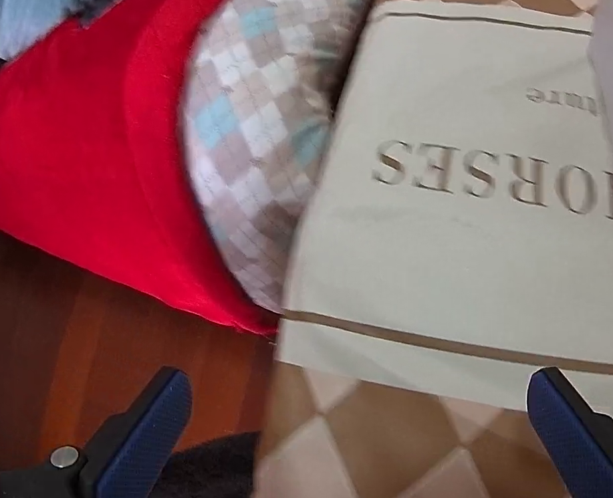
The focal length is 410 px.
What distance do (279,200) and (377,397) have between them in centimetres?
16.5

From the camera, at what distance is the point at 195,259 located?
0.342 meters

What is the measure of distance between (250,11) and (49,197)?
0.987 ft

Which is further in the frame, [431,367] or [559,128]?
[559,128]

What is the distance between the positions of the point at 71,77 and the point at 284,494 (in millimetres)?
323

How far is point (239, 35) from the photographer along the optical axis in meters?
0.267

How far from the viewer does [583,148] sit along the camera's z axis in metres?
0.176

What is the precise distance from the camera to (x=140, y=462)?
0.257ft

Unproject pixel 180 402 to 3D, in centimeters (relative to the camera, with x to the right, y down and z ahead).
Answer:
(-3.5, 4.1, 10.2)

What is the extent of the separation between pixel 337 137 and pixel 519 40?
0.471ft

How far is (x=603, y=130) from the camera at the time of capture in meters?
0.176

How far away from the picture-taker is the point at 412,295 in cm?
17.3

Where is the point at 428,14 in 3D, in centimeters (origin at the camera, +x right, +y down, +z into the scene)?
(8.4, -17.3, 25.5)

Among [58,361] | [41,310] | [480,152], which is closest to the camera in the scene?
[480,152]

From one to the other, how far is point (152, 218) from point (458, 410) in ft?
0.903

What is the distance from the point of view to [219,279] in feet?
1.200

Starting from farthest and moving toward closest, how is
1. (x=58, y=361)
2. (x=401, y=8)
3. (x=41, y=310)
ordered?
(x=41, y=310), (x=58, y=361), (x=401, y=8)

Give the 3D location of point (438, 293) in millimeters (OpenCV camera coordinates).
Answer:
(57, 20, 170)

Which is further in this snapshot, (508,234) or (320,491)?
(508,234)

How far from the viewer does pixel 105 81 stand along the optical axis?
25.8cm

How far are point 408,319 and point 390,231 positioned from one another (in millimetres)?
44

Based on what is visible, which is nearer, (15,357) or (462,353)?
(462,353)

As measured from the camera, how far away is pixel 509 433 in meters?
0.136
